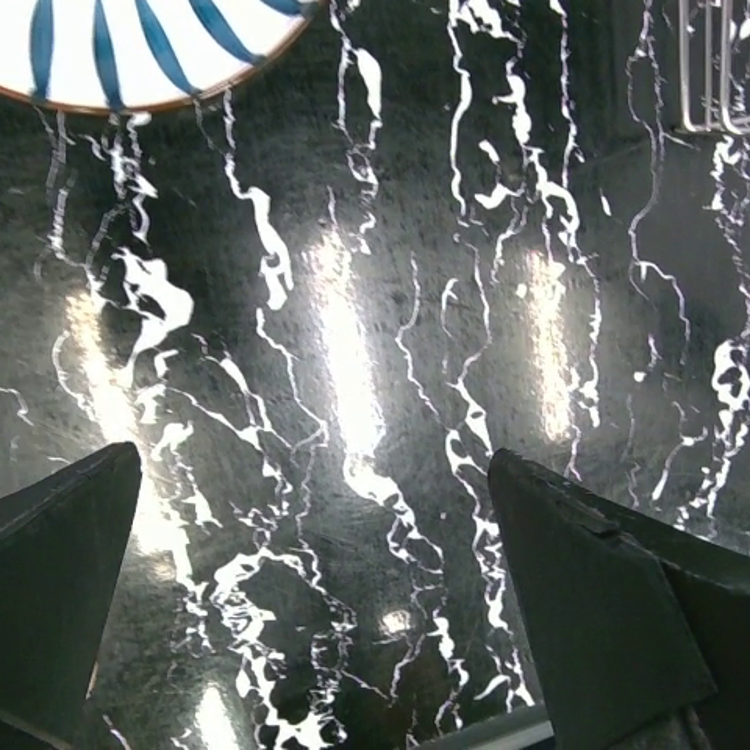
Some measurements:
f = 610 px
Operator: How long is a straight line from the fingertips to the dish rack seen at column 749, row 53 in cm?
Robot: 31.5 centimetres.
